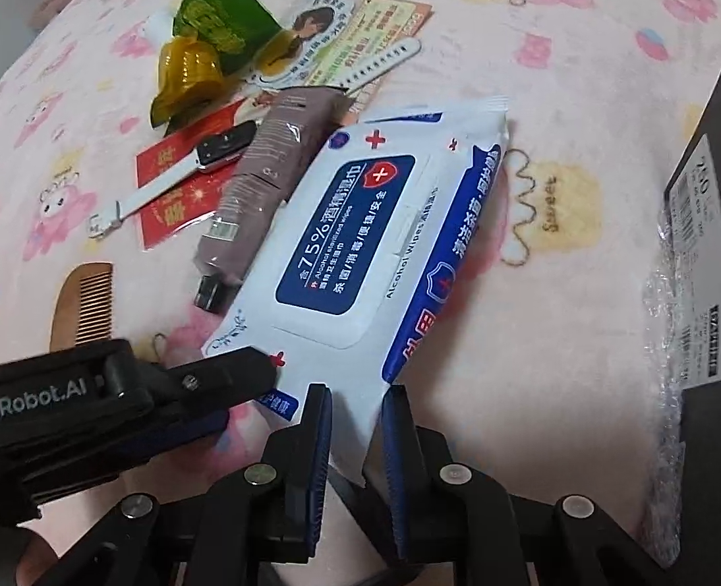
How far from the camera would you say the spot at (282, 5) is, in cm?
about 26.5 cm

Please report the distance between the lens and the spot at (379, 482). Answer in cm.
about 13.8 cm

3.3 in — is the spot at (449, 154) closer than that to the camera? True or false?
false

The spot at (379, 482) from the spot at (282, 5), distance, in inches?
about 13.2 in

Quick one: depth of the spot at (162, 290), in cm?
about 20.3 cm

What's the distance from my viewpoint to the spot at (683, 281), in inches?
about 5.1 in

